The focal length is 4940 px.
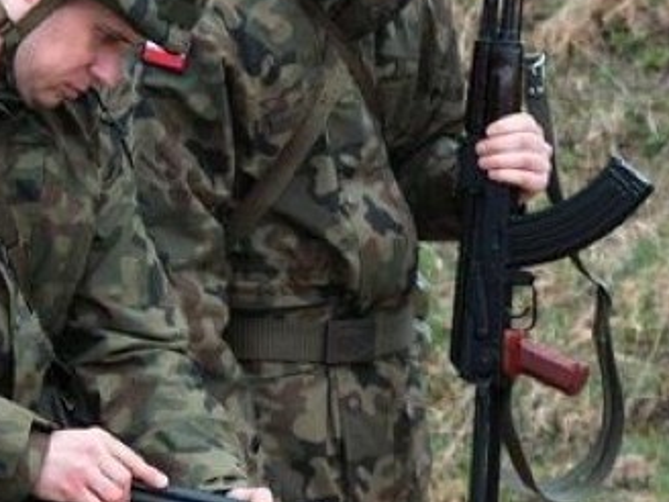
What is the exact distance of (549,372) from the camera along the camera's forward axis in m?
9.53

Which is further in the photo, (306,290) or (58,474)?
(306,290)

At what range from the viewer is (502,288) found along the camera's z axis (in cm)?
936

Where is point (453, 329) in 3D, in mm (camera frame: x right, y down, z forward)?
(230, 151, 9528)

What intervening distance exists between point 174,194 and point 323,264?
44cm

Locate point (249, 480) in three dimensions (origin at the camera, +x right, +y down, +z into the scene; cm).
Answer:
(-14, 38, 829)

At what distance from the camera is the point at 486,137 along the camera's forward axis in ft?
30.2

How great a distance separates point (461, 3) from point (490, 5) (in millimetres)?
7086

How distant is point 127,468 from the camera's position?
7.39 meters

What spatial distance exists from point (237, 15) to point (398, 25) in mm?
465

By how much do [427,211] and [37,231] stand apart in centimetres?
193

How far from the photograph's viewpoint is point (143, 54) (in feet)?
28.1

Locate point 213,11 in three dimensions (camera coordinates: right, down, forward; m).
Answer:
(-0.22, -0.43, 8.78)

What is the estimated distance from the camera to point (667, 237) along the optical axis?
1513 cm

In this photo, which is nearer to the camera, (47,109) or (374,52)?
(47,109)

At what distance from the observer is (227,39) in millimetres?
8741

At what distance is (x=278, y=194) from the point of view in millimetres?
8834

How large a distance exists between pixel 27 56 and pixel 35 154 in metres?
0.27

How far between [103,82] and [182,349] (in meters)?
0.71

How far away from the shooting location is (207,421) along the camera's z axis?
7903 mm
